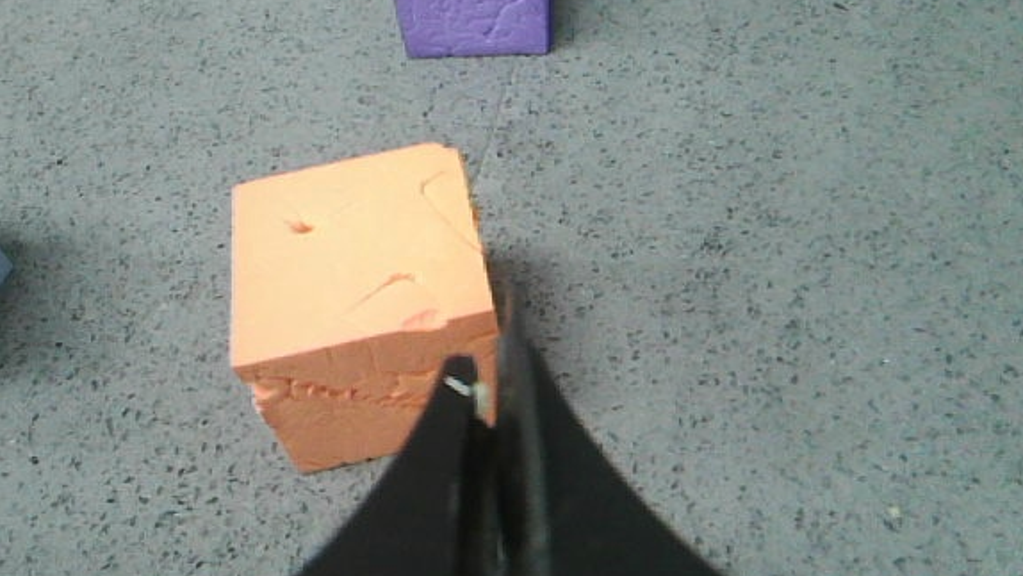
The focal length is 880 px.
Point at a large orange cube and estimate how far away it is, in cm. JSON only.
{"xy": [362, 288], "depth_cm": 21.4}
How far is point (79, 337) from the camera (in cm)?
28.8
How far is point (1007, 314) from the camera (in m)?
0.256
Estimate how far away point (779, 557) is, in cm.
21.9
